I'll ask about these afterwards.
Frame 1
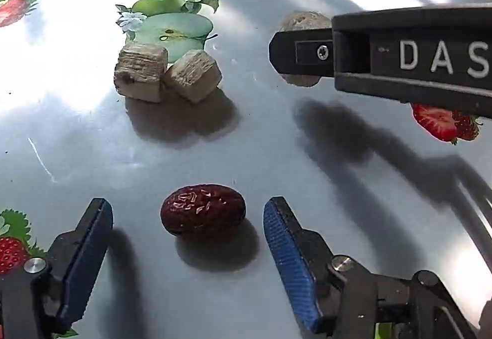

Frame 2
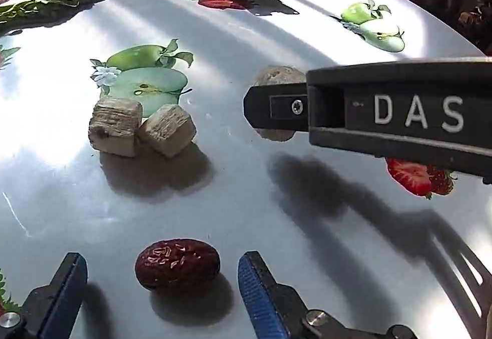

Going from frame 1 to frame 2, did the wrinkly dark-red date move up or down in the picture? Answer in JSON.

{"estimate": "down"}

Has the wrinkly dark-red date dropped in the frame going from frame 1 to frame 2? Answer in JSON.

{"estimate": "yes"}

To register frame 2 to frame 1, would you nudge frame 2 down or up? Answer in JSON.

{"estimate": "up"}

